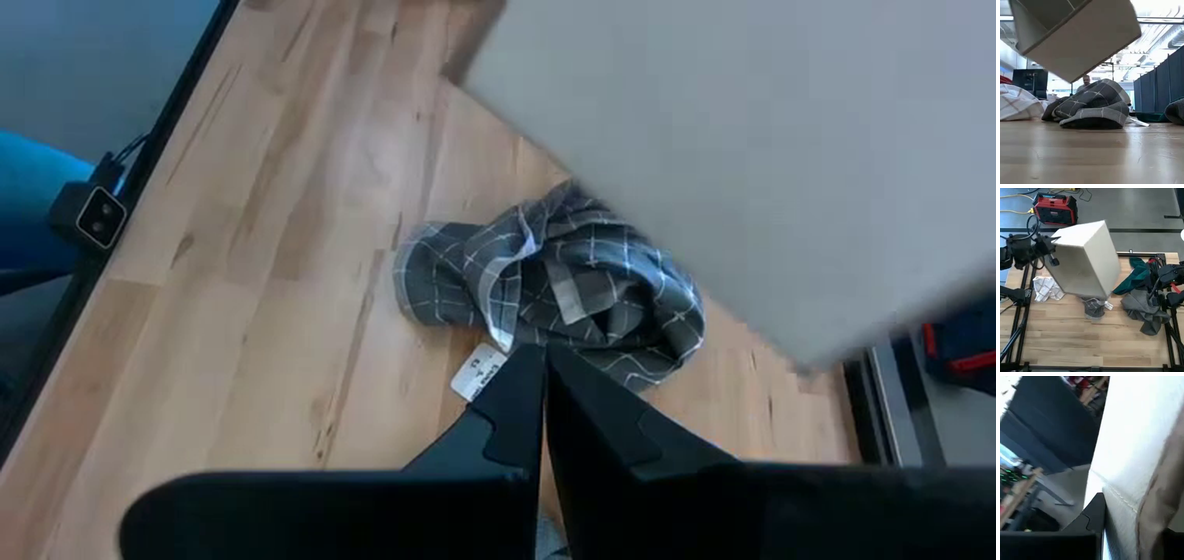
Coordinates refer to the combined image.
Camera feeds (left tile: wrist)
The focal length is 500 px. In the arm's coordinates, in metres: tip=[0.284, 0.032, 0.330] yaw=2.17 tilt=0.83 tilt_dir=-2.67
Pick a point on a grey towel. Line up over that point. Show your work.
Grey towel: at (562, 296)
Where the gripper would land: (452, 486)
Offset right in the picture: about 0.087 m
Offset up in the picture: about 0.152 m
Picture right, in the arm's axes = (cos(yaw), sin(yaw)) = (cos(2.17), sin(2.17)) = (-0.564, 0.826)
Picture up, in the arm's axes = (-sin(yaw), cos(yaw)) = (-0.826, -0.564)
Move = offset right * picture right + offset up * picture up = 0.087 * (-0.564, 0.826) + 0.152 * (-0.826, -0.564) = (-0.175, -0.014) m
New position = tip + move = (0.284, 0.032) + (-0.175, -0.014) = (0.109, 0.018) m
Length of the move = sqrt((-0.175)^2 + (-0.014)^2) = 0.176 m
Lined up already (within 0.02 m)? 0.176 >= 0.02, so no
